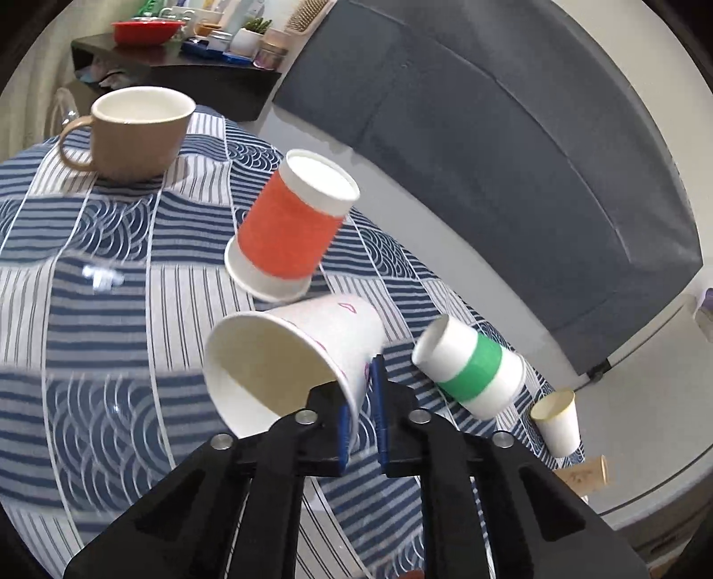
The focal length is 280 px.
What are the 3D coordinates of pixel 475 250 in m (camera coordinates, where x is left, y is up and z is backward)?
(-0.263, 0.101, -0.555)

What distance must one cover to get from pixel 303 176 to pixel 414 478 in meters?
0.21

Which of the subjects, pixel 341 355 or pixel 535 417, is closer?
pixel 341 355

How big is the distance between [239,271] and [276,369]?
8.4cm

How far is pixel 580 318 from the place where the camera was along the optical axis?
539 millimetres

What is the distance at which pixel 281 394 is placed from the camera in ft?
0.44

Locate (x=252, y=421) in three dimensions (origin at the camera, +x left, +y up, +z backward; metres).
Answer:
(0.053, -0.064, -0.122)

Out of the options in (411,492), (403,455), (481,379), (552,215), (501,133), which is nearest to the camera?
(403,455)

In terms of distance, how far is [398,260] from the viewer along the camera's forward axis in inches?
12.80

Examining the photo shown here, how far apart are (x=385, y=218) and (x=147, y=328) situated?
53.1cm

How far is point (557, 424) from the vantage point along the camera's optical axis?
0.27 m

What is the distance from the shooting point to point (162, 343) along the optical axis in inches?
4.93

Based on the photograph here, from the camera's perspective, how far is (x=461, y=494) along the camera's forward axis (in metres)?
0.05

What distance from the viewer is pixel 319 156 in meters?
0.17

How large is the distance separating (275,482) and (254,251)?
14.5cm

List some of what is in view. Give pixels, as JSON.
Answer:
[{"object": "white cup", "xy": [285, 356]}]

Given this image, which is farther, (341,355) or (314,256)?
(314,256)

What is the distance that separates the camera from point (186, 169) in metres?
0.21
